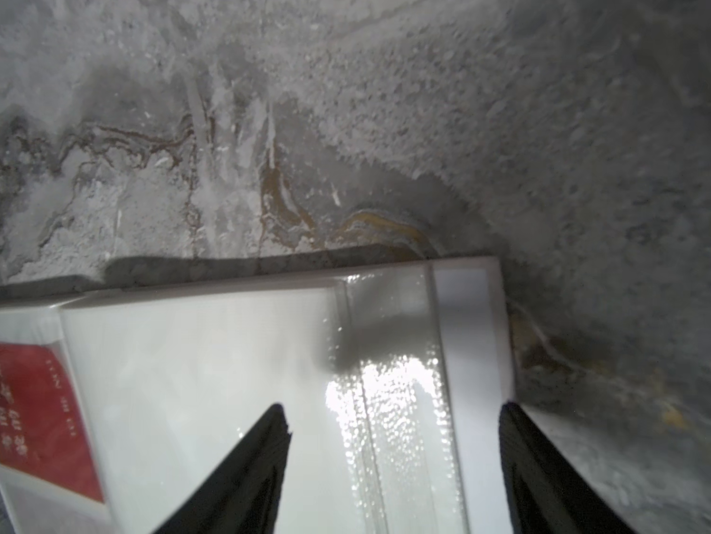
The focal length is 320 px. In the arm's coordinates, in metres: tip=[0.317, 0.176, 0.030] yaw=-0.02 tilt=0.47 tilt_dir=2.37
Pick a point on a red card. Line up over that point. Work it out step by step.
Red card: pixel (37, 423)
Spot straight below the gripper: (416, 387)
Gap right in the picture: about -0.239 m
Gap up in the picture: about -0.069 m
Picture right, in the arm's axes = (cos(yaw), sin(yaw)) = (cos(-0.02), sin(-0.02)) = (1.000, -0.020)
Picture up, in the arm's axes = (-sin(yaw), cos(yaw)) = (0.020, 1.000)
Move = gap right * picture right + gap up * picture up = -0.239 * (1.000, -0.020) + (-0.069) * (0.020, 1.000) = (-0.240, -0.064) m
Target = tip + move = (0.317, 0.176) + (-0.240, -0.064) = (0.077, 0.112) m
Length of the move = sqrt((-0.240)^2 + (-0.064)^2) = 0.248 m
Lined up already (within 0.02 m)? 0.248 >= 0.02, so no
